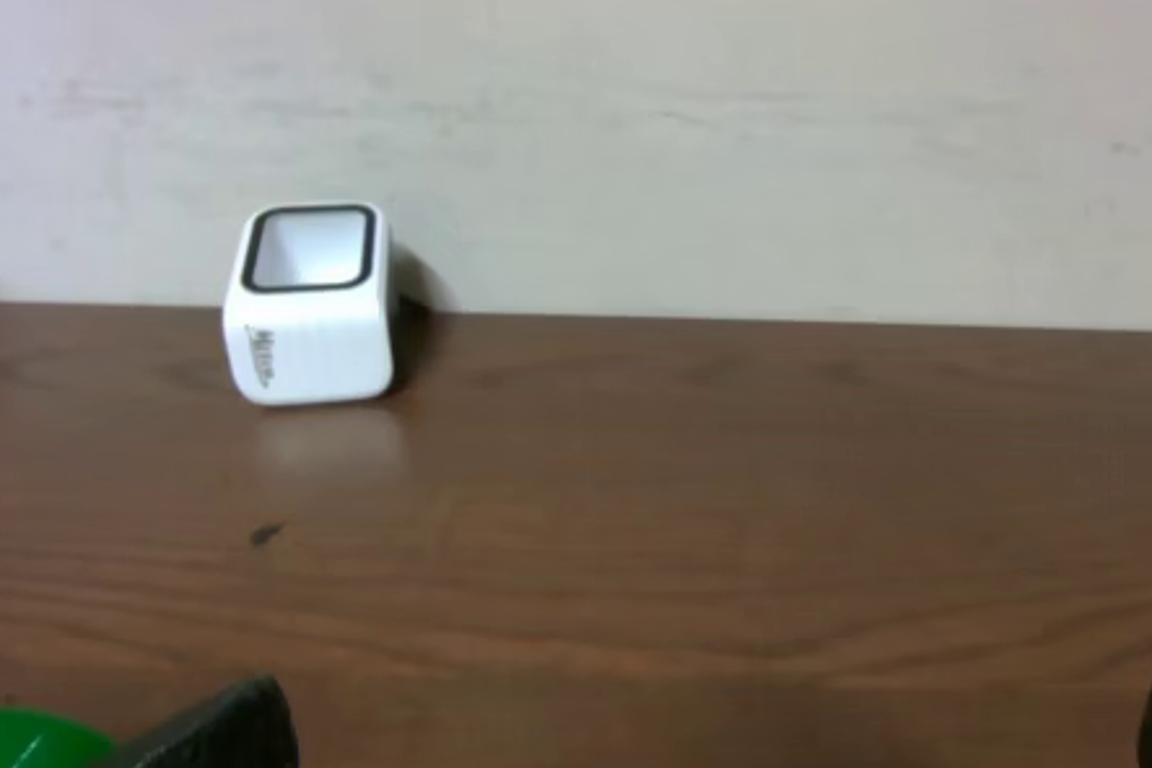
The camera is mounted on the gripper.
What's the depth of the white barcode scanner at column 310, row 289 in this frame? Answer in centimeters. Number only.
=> 47.6
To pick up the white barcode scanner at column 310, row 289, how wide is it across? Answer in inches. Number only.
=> 3.5
